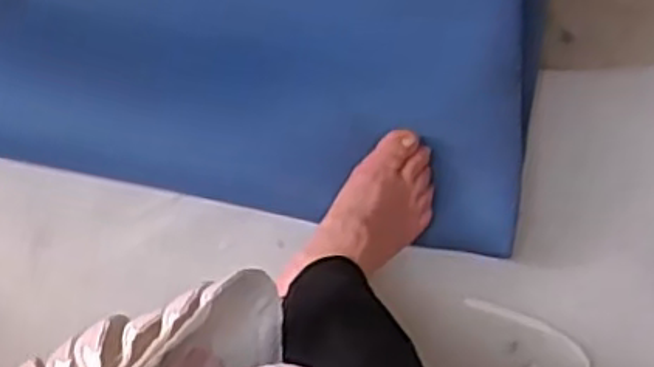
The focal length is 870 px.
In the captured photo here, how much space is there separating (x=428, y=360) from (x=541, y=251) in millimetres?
185

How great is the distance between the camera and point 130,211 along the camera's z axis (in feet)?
2.633

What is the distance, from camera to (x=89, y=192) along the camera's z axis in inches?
31.31

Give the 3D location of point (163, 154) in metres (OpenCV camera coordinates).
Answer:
(-0.158, -0.028, 0.828)

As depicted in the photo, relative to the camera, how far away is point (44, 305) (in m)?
0.754

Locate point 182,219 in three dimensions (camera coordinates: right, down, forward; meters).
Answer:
(-0.137, 0.033, 0.808)

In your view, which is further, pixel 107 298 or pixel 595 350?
pixel 595 350

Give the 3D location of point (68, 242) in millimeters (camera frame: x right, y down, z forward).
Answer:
(-237, 54, 776)

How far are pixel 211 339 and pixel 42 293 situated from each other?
0.699 ft

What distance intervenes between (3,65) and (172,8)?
0.563 feet

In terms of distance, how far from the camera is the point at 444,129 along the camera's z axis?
81.9 cm

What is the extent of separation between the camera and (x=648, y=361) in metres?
0.847

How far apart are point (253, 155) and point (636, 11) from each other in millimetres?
456

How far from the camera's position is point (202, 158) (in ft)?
2.737

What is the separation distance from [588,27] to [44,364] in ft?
2.239

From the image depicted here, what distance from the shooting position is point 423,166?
2.625ft

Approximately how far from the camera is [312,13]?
84.0 cm

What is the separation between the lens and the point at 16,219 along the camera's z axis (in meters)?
0.768

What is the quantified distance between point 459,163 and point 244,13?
244mm
